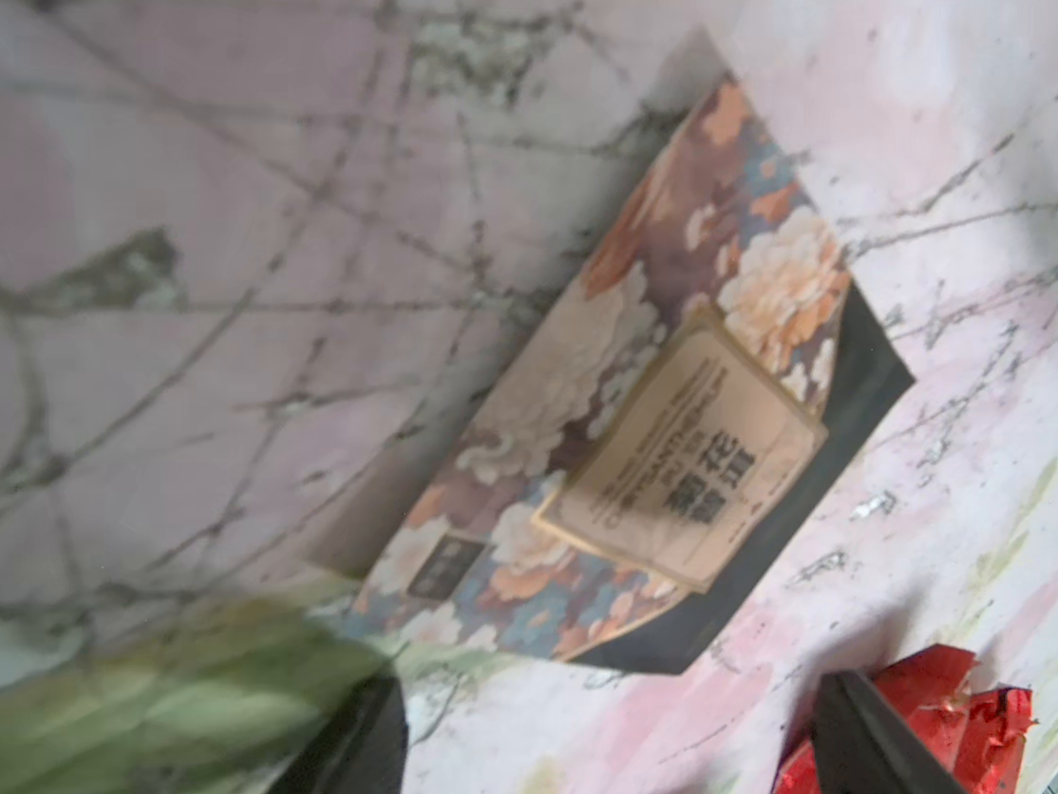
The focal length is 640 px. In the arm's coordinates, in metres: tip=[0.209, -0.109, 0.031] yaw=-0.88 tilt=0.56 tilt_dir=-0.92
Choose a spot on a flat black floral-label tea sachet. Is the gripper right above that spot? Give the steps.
Flat black floral-label tea sachet: pixel (658, 426)
Going straight down, the gripper lands at: (559, 629)
Offset right in the image ≈ 0.017 m
Offset up in the image ≈ 0.034 m
Image right, in the arm's axes = (cos(yaw), sin(yaw)) = (cos(-0.88), sin(-0.88)) = (0.637, -0.771)
Image up, in the arm's axes = (-sin(yaw), cos(yaw)) = (0.771, 0.637)
Move = offset right * image right + offset up * image up = 0.017 * (0.637, -0.771) + 0.034 * (0.771, 0.637) = (0.037, 0.009) m
New position = tip + move = (0.209, -0.109) + (0.037, 0.009) = (0.246, -0.100) m
Distance to move = sqrt(0.037^2 + 0.009^2) = 0.038 m
Lined up (within 0.02 m)? 0.038 >= 0.02, so no
